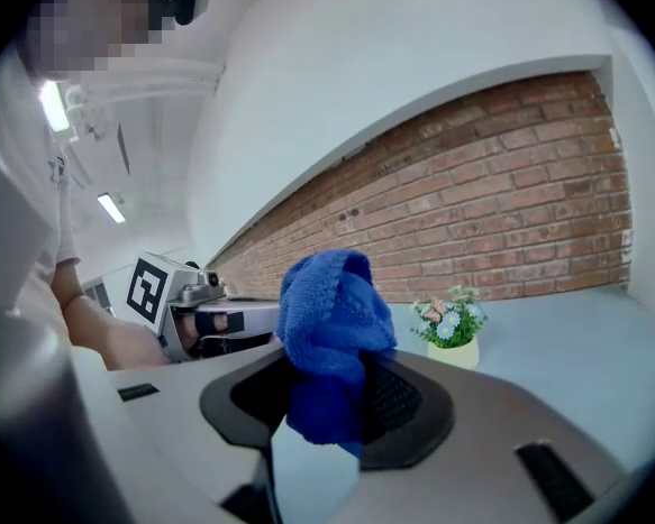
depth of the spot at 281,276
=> About 52.7 inches from the camera.
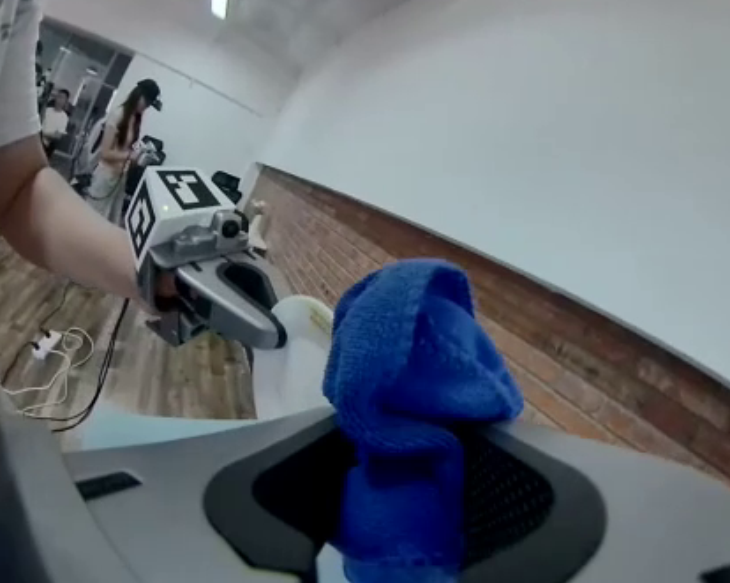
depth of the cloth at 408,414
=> About 3.1 inches from the camera.
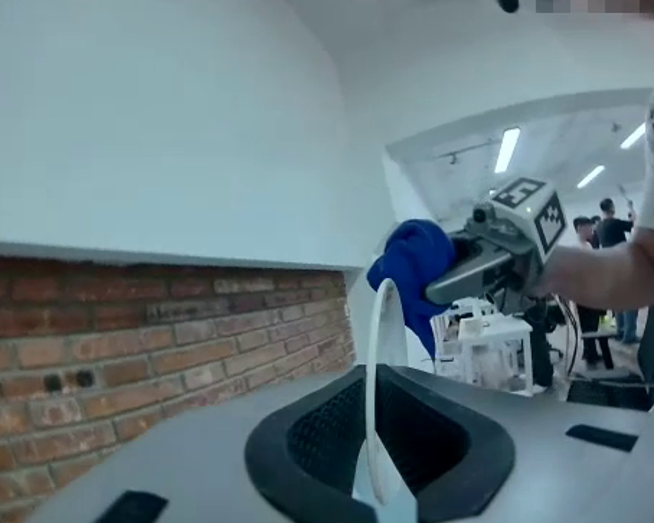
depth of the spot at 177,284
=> About 20.7 inches from the camera.
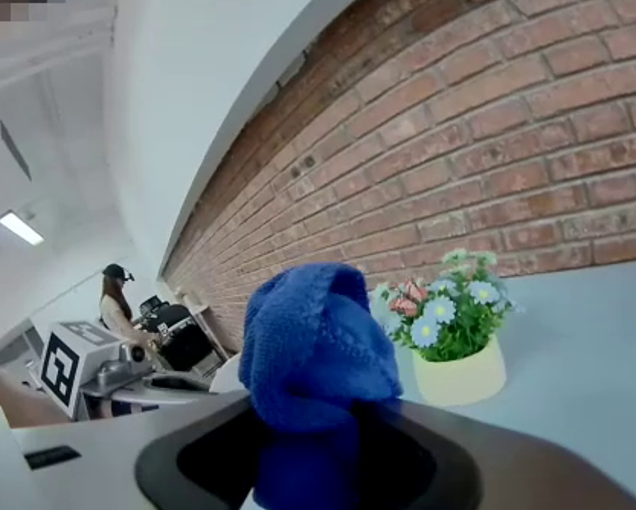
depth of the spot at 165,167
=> About 41.6 inches from the camera.
